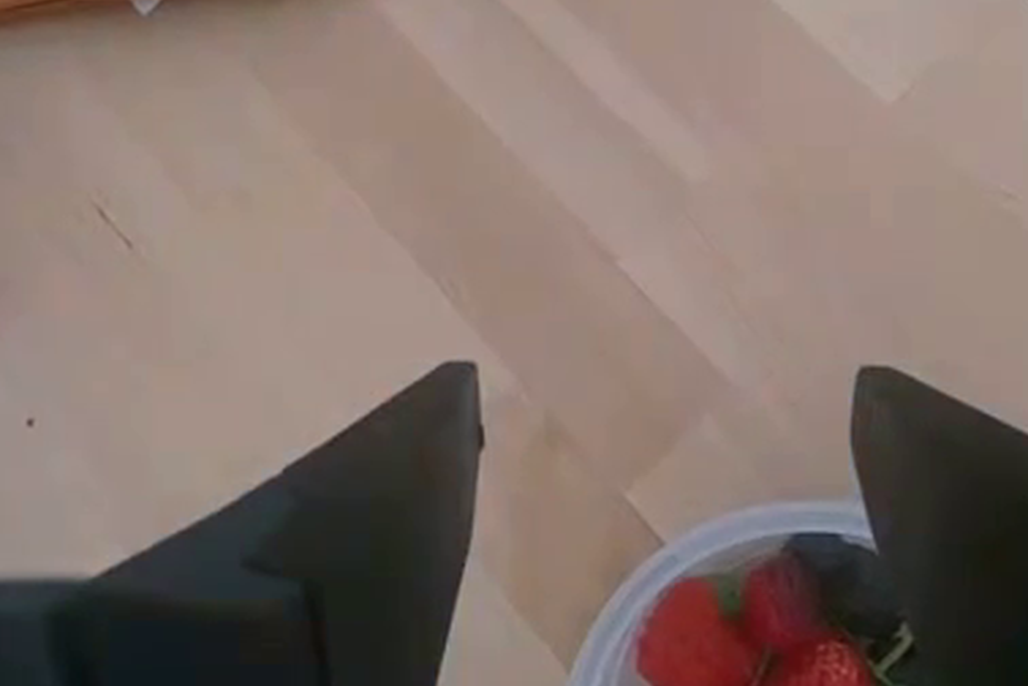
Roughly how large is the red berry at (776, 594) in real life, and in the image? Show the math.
Actual size ~ 2.1 cm
Edge pixels: (767, 560), (791, 650)
Apparent size = sqrt((791 - 767)**2 + (650 - 560)**2) = 93 px
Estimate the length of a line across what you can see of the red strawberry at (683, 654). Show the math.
Actual size ~ 2.5 cm
Edge pixels: (647, 679), (731, 623)
Apparent size = sqrt((731 - 647)**2 + (679 - 623)**2) = 101 px
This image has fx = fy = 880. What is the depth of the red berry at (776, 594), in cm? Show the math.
Depth = focal length * actual size / apparent size = 880 * 2.1 / 93 = 19.9 cm
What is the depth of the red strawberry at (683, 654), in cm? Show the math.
Depth = focal length * actual size / apparent size = 880 * 2.5 / 101 = 21.8 cm
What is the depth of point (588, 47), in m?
0.288
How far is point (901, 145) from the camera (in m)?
0.265
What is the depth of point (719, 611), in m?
0.210
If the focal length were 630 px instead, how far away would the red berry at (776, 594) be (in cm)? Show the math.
Depth = focal length * actual size / apparent size = 630 * 2.1 / 93 = 14.2 cm
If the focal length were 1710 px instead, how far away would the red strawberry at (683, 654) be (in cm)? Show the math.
Depth = focal length * actual size / apparent size = 1710 * 2.5 / 101 = 42.3 cm
